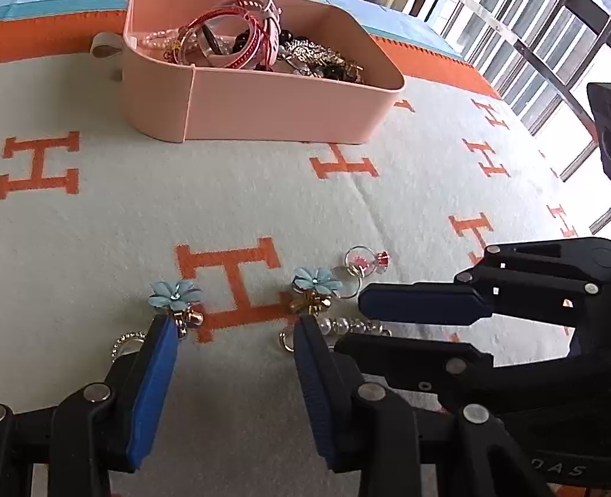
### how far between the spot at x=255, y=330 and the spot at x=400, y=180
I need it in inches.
5.6 in

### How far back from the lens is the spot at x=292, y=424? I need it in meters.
0.131 m

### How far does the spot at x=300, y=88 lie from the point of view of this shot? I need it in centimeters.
17.5 cm

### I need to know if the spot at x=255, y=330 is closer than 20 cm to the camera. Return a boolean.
true

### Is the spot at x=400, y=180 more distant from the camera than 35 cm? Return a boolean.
false

